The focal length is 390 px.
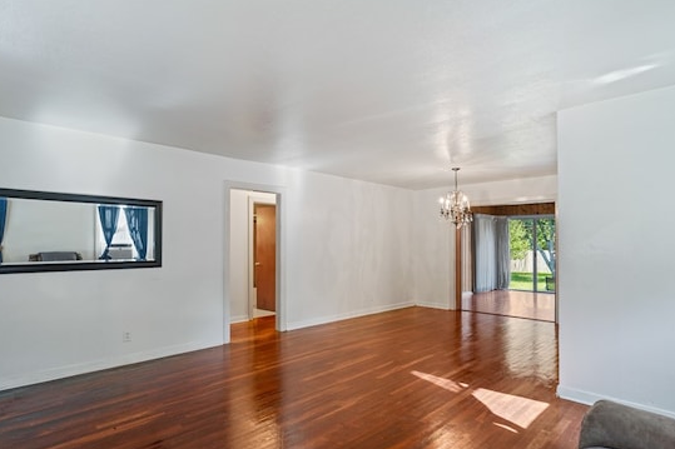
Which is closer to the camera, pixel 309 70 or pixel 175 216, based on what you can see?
pixel 309 70

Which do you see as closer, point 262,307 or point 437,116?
point 437,116

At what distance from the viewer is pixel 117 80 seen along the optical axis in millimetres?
2889

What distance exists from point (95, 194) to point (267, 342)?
2817 mm

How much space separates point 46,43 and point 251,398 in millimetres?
2981

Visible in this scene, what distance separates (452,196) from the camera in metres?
6.43

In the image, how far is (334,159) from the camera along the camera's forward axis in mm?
5580

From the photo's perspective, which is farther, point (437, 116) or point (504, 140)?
point (504, 140)

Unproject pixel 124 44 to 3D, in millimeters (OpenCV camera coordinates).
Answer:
(-1278, -1080, 2373)

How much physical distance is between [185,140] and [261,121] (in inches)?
49.7

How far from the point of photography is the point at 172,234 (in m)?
4.86

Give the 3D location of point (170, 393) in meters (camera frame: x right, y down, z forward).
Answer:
(-1.54, 1.56, 3.53)

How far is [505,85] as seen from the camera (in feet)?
9.81

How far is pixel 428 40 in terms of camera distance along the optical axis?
2321mm

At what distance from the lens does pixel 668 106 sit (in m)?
2.99

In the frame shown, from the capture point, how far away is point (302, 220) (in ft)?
20.9

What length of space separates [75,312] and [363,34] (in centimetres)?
399

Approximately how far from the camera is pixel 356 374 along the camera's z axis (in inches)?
158

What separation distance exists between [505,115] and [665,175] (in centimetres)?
135

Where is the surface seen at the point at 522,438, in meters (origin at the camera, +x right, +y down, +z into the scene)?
(1.31, 1.51, 2.65)

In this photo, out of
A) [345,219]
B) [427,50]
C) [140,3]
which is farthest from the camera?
[345,219]

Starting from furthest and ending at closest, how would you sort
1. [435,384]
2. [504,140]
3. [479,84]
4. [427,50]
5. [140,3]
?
[504,140], [435,384], [479,84], [427,50], [140,3]

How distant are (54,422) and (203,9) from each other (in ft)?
10.5
